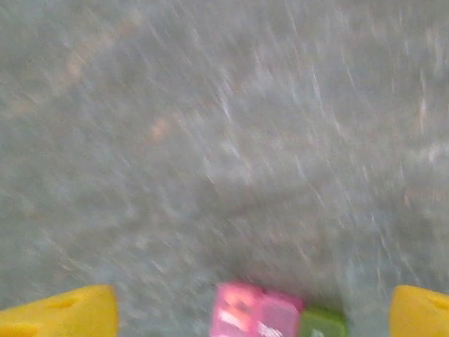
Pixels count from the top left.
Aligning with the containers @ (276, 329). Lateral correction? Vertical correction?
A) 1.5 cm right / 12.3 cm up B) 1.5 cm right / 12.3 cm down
B) 1.5 cm right / 12.3 cm down
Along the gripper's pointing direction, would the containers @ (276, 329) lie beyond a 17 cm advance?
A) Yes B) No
B) No
